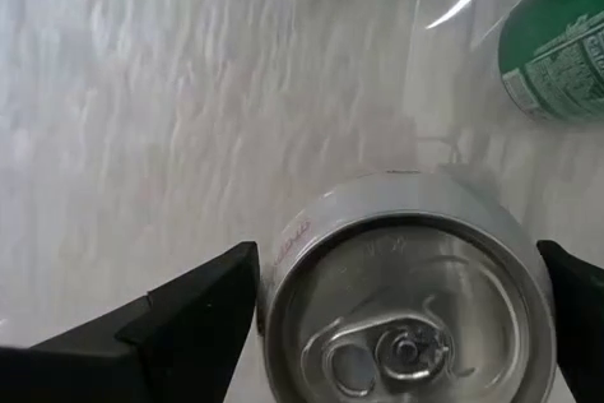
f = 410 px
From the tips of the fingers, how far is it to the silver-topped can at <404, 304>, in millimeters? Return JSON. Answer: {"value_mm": 16}
